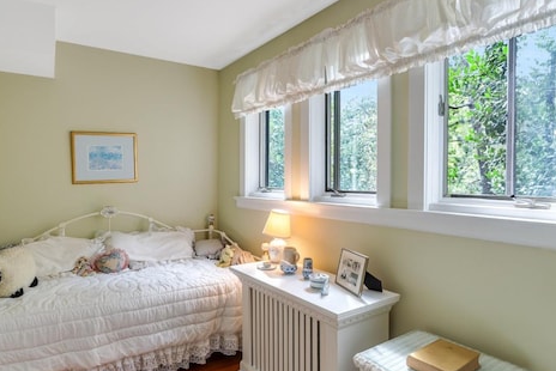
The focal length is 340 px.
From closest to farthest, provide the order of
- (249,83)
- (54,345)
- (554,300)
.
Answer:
1. (554,300)
2. (54,345)
3. (249,83)

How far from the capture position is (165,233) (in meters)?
3.12

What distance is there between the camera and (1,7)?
2023 mm

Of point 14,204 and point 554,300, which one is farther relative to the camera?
point 14,204

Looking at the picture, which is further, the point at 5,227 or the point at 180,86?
the point at 180,86

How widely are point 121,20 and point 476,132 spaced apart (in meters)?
2.44

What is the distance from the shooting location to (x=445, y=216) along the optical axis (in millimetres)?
1685

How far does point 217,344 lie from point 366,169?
1684 mm

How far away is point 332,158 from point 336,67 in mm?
647

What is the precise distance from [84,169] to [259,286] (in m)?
1.92

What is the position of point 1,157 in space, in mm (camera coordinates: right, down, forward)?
(-2235, -228, 2515)

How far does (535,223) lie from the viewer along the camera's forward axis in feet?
4.68

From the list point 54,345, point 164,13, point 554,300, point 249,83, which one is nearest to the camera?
point 554,300

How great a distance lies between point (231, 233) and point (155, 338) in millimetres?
1342

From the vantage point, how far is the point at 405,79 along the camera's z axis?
1863 mm

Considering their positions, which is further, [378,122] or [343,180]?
[343,180]

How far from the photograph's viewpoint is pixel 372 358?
1.51m

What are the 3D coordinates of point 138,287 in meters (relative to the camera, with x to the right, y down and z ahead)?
(-0.97, 0.71, 2.27)

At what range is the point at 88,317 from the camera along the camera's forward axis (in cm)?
200

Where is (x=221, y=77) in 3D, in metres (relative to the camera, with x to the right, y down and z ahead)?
(-0.63, -1.17, 3.58)

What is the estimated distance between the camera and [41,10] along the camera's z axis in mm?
2144

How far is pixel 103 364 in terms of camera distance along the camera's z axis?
204cm

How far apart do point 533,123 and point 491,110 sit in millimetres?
178
